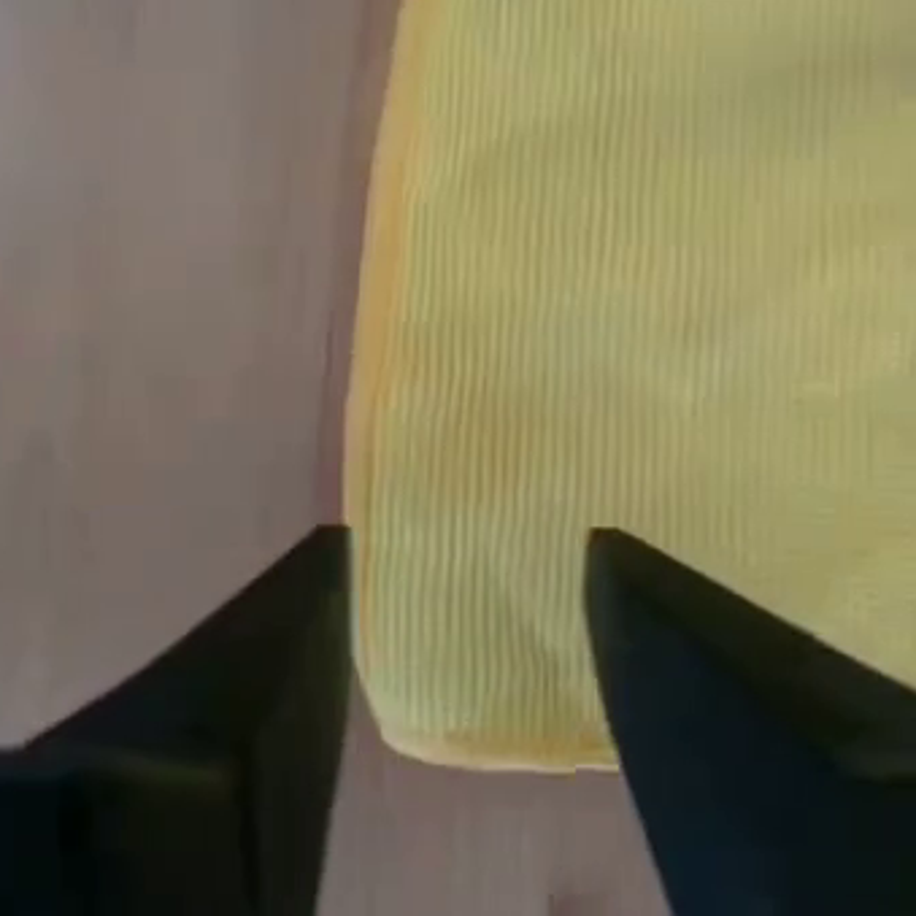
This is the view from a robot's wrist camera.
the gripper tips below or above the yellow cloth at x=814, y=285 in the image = below
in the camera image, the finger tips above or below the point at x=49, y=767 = above
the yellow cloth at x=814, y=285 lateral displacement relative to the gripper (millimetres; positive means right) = 56
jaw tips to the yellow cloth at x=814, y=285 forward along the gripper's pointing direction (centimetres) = 4.3
